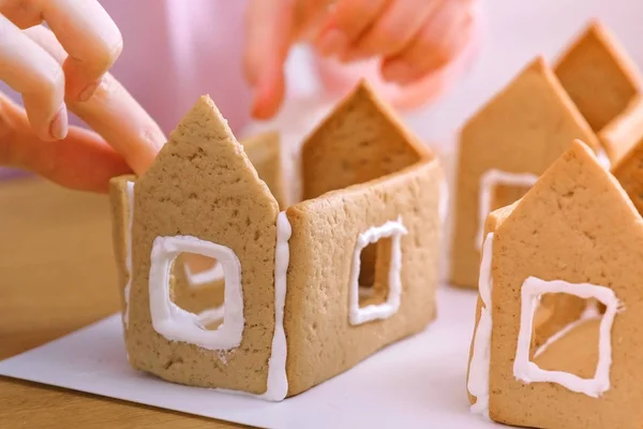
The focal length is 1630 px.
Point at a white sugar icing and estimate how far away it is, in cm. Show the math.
Location: (279, 334)
Endpoints: (270, 400), (285, 213)
Span in the image = sqrt((285 - 270)**2 + (400 - 213)**2) = 188 px
True span ~ 6.1 cm
Depth = focal length * true span / span in the image = 1630 * 6.1 / 188 = 52.9 cm
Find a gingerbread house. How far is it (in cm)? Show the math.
Location: (279, 251)
Endpoints: (124, 302), (439, 196)
Span in the image = sqrt((439 - 124)**2 + (302 - 196)**2) = 332 px
True span ~ 11.2 cm
Depth = focal length * true span / span in the image = 1630 * 11.2 / 332 = 55.0 cm
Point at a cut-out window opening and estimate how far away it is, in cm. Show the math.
Location: (566, 335)
Endpoints: (556, 280), (574, 390)
Span in the image = sqrt((574 - 556)**2 + (390 - 280)**2) = 111 px
True span ~ 3.9 cm
Depth = focal length * true span / span in the image = 1630 * 3.9 / 111 = 57.3 cm
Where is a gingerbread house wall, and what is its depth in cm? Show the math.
Location: (208, 216)
Endpoints: (202, 98), (206, 385)
Span in the image = sqrt((206 - 202)**2 + (385 - 98)**2) = 287 px
True span ~ 9.4 cm
Depth = focal length * true span / span in the image = 1630 * 9.4 / 287 = 53.4 cm
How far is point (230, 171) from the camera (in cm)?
52.8
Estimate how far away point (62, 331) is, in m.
0.608
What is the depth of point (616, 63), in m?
0.696
